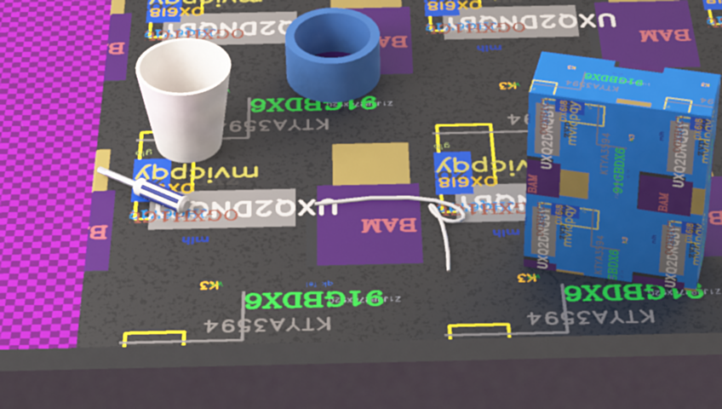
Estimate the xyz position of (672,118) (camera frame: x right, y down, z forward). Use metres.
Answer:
(0.266, -0.074, 2.170)

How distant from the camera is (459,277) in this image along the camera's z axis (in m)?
2.309

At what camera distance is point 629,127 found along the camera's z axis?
2.188 meters

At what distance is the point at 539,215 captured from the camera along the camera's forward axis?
2275mm

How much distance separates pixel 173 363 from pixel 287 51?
3.119 feet

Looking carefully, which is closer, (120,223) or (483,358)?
(483,358)

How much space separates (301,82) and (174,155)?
0.520 feet

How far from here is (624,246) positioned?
89.53 inches

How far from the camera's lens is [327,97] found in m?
2.509

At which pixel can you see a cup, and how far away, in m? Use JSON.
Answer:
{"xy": [186, 96], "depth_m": 2.376}

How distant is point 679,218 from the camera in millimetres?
2238

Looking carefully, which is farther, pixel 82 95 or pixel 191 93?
pixel 82 95

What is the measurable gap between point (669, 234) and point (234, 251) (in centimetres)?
40.1

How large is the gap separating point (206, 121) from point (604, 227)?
1.328 ft

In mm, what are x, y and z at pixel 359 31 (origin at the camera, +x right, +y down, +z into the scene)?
(-1, -174, 2547)

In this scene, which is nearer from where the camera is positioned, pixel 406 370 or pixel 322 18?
pixel 406 370

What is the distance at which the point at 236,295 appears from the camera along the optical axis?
229.6 centimetres

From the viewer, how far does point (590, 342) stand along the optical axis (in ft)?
5.267
